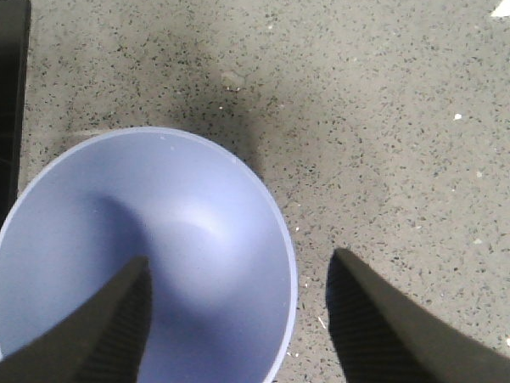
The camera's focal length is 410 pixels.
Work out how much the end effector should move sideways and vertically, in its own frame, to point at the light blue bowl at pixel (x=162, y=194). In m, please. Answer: 0.048 m left, 0.034 m down
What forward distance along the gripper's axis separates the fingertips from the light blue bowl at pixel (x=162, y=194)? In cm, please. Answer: Approximately 14.0 cm
